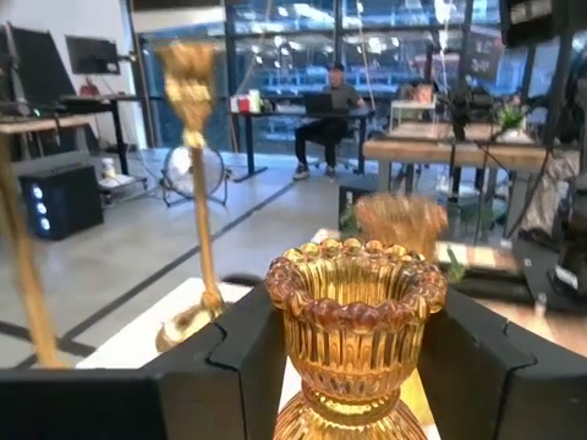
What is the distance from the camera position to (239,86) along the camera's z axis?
4627mm

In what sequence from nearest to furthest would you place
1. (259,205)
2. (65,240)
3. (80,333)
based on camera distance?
(80,333) < (65,240) < (259,205)

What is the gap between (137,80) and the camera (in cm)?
396.5

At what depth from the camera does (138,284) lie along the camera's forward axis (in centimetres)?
237.0

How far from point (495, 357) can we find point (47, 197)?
3380 millimetres

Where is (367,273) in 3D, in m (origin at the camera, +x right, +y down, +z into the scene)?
(0.020, 0.014, 0.105)

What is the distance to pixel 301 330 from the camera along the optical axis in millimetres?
84

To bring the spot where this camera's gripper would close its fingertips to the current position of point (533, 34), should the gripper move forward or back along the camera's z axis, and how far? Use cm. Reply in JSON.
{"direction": "forward", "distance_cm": 20.9}

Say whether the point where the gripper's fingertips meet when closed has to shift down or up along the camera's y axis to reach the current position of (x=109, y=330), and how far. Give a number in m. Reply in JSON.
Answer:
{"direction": "down", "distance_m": 0.520}

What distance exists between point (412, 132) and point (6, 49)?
318.9 centimetres

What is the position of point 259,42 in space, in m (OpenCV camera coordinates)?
(-0.370, -1.984, 4.455)

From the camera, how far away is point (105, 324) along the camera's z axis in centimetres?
200.6

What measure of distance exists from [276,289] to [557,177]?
564 millimetres

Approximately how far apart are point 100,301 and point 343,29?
3512mm

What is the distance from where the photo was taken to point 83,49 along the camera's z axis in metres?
3.183

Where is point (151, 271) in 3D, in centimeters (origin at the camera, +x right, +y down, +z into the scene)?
(-88.8, 32.6, 251.7)

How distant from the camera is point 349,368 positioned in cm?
8.2

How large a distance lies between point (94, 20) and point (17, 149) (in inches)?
94.29

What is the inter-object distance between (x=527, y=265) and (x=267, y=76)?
4.319 meters

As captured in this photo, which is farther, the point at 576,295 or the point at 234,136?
the point at 234,136

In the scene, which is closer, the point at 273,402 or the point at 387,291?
the point at 273,402

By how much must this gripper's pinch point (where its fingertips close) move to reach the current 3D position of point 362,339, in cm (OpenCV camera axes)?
(-0.2, 0.3, -3.0)

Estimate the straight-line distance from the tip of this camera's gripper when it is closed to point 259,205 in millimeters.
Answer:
3606

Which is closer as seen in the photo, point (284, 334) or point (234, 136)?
point (284, 334)

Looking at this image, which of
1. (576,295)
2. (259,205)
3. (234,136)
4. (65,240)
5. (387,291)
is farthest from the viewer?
(234,136)

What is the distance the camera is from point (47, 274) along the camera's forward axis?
2519 mm

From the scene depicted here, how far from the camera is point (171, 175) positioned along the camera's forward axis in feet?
12.019
